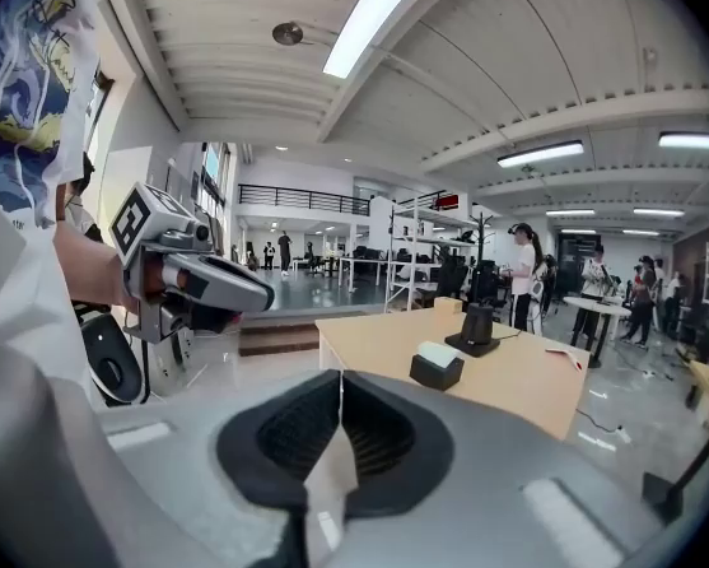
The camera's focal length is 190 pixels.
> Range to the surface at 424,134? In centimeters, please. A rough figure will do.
about 228cm
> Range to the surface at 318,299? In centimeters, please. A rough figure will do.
about 340cm
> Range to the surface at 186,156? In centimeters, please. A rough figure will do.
about 187cm
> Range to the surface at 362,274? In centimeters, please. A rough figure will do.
about 570cm
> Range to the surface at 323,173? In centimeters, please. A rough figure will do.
about 691cm
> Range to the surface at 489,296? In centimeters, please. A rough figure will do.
about 264cm
